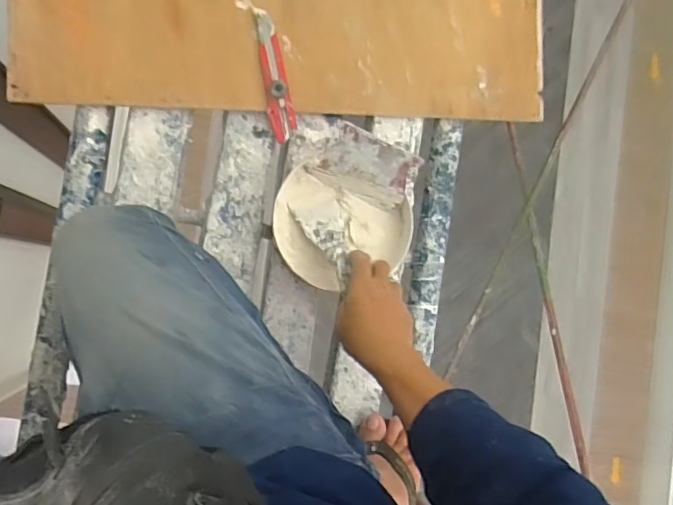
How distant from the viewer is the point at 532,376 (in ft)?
8.335

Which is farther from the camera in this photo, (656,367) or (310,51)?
(656,367)

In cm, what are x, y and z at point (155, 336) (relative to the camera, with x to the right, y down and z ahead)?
(-15.6, 7.2, 47.8)

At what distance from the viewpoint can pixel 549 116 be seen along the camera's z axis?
2.544 meters

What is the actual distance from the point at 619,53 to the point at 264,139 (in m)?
2.382

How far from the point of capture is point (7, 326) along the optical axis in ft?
3.582

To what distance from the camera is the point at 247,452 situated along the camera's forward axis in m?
0.424

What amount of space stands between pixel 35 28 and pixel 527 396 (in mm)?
2373

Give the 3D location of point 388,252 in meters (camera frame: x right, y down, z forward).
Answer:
(0.068, 0.000, 0.749)

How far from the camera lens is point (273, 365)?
501 millimetres

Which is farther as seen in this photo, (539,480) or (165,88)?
(165,88)

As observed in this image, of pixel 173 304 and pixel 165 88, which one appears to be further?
pixel 165 88

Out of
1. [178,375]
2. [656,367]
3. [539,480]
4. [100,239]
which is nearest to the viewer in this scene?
[539,480]

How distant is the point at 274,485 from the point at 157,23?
0.566 m

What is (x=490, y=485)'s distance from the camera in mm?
364

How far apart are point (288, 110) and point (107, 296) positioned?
337 millimetres

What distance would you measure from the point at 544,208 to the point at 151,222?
2.231 metres

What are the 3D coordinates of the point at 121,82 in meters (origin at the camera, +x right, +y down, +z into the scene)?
(-0.262, -0.207, 0.684)

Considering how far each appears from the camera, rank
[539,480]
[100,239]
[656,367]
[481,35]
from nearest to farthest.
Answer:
[539,480], [100,239], [481,35], [656,367]

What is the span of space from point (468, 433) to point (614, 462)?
251.5 centimetres

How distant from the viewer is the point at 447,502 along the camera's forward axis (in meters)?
0.404

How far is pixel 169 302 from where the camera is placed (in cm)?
50.2

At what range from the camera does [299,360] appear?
0.730 m
